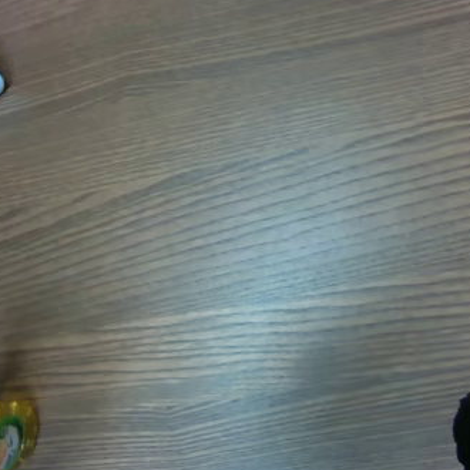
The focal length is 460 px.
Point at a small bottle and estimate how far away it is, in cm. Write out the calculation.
Location: (14, 410)
Endpoints: (14, 469), (16, 400)
Apparent size = √((16 - 14)² + (469 - 400)²) = 69 px
Real size ≈ 5.5 cm
Depth = focal length × real size / apparent size = 460 × 5.5 / 69 = 36.7 cm
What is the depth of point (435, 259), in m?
0.358
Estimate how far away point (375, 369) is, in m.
0.355
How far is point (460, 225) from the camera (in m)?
0.358
